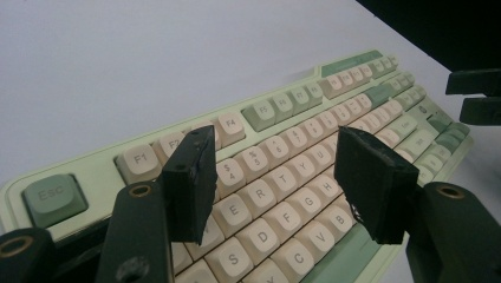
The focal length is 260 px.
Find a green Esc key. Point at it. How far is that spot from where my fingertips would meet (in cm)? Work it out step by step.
Where the fingertips would meet: at (273, 146), depth ≈ 11.2 cm
Green Esc key: at (53, 197), depth ≈ 10.4 cm
Forward = object depth - fingertip depth = 10.4 - 11.2 = -0.8 cm
Right of the fingertips ≈ -9.0 cm
Down from the fingertips ≈ 2.1 cm
Total distance = sqrt(forward^2 + right^2 + down^2) = sqrt((-0.8)^2 + (-9.0)^2 + 2.1^2) = 9.3 cm
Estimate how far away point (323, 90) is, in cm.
22.4
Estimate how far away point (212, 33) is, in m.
0.280
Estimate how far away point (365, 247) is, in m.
0.146
